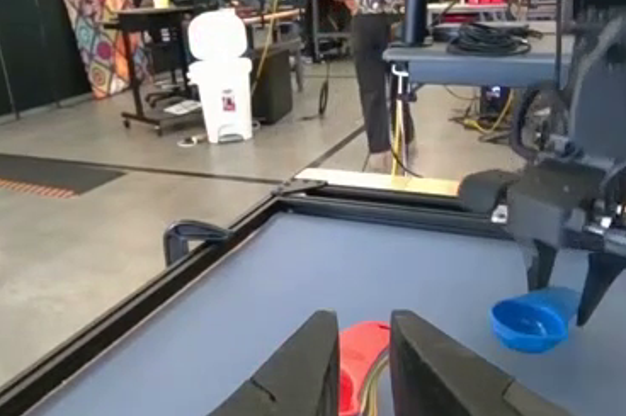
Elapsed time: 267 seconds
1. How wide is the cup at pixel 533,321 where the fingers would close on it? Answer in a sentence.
To grasp the cup at pixel 533,321, the gripper must open about 2.4 inches.
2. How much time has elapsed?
267 seconds
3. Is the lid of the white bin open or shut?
The white bin's lid is open, standing upright.
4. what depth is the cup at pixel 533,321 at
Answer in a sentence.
The z-distance from the camera to the cup at pixel 533,321 is 17.5 inches.
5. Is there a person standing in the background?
Yes, someone in dark trousers is standing behind the table.
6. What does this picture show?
A robot workspace with a grey tabletop, where one gripper is by a red object and another black robot arm is at a blue cup, with a workshop floor, desks and a white bin behind.
